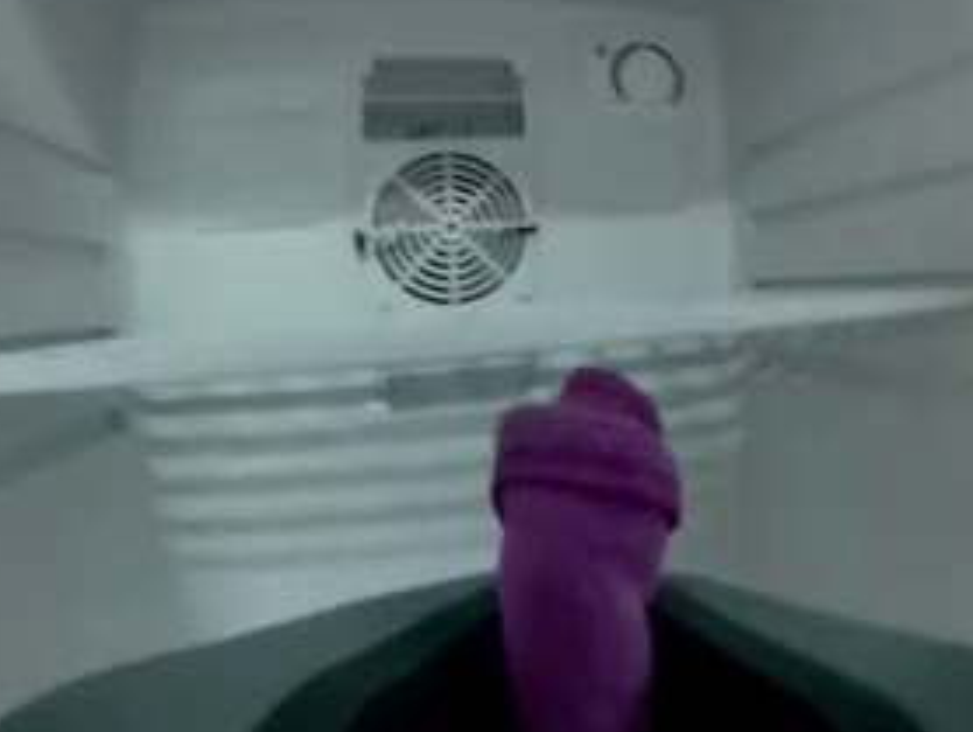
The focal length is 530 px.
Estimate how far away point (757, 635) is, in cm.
7.1
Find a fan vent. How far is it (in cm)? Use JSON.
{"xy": [446, 229], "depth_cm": 25.6}
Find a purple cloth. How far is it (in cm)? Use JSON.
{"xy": [586, 499], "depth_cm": 8.0}
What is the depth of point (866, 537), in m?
0.218
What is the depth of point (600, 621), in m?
0.075
